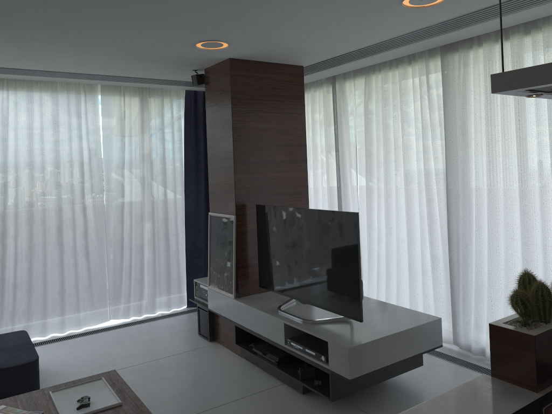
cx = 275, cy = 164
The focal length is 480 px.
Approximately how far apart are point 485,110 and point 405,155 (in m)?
0.89

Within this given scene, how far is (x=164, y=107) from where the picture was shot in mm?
5528

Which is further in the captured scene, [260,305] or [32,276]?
[32,276]

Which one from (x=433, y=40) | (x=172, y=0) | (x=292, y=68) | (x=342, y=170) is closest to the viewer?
(x=172, y=0)

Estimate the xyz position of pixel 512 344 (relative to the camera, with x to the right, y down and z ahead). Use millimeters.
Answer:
(874, 665, 1757)

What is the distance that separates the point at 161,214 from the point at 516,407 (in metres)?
4.39

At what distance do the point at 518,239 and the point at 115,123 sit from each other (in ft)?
13.3

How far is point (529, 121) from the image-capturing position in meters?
3.47

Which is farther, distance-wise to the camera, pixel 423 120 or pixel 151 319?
pixel 151 319

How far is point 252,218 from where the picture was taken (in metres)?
4.15

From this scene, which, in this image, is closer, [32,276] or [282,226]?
[282,226]

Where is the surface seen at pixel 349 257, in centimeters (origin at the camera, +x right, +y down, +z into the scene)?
(48, 61, 311)

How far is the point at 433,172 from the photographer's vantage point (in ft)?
13.8

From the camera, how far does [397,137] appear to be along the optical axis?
14.8 feet

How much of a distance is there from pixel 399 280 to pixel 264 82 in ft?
7.36

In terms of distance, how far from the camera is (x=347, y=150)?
5053 mm

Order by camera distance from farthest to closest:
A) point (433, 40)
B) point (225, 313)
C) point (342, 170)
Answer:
point (342, 170)
point (225, 313)
point (433, 40)

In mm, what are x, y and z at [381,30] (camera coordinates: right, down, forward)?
(760, -962, 3433)

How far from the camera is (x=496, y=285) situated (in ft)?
12.1

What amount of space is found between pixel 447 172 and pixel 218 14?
232cm

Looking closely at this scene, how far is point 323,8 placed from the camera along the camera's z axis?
9.51 ft

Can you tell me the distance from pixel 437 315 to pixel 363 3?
277cm

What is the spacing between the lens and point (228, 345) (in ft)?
13.9
